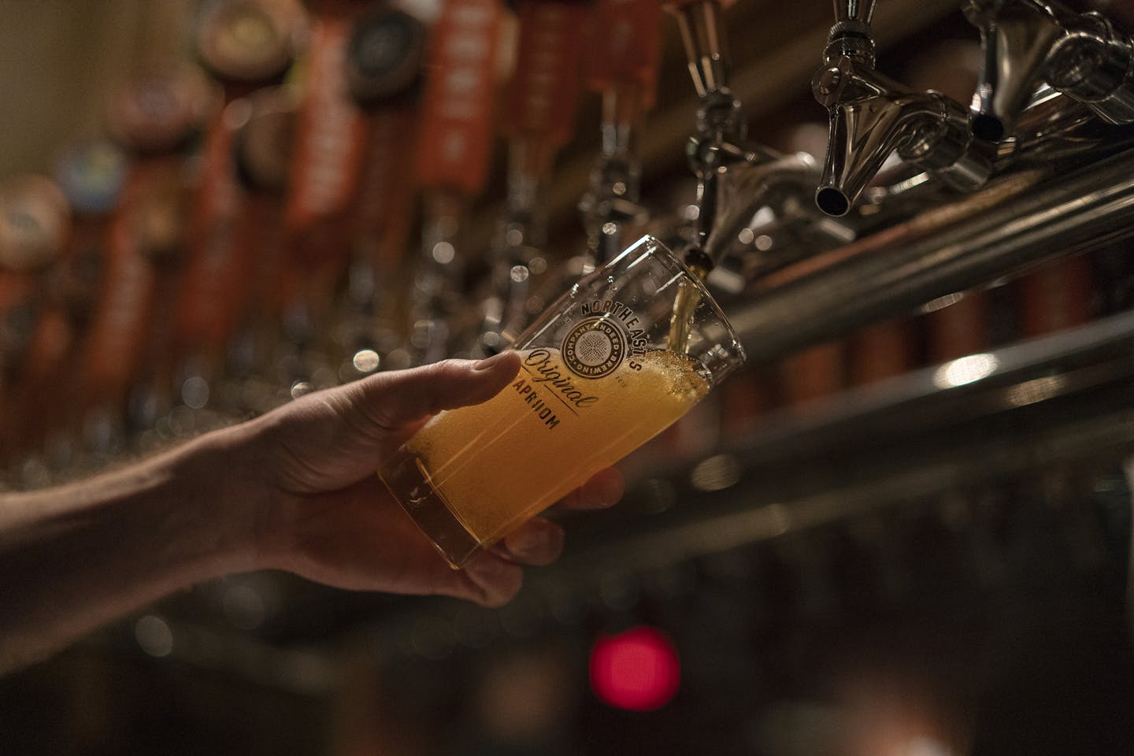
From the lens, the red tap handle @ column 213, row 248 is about 117.9 cm away.
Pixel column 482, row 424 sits 64.2 cm from the camera.
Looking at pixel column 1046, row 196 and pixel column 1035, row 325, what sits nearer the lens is pixel column 1046, row 196.
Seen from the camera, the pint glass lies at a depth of 62.7 cm.
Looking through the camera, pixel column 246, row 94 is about 126.3 cm away.
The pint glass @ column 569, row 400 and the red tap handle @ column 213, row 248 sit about 61.6 cm from each other.
